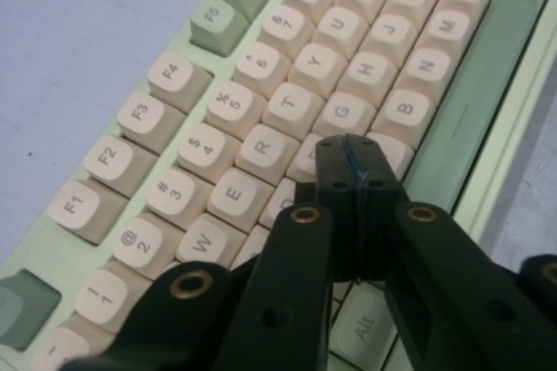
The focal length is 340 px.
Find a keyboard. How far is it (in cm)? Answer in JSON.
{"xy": [416, 73], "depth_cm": 11.8}
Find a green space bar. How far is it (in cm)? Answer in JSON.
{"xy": [433, 181], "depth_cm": 10.6}
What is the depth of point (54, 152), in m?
0.170
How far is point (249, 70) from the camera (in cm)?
12.2
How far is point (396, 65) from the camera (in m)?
0.124
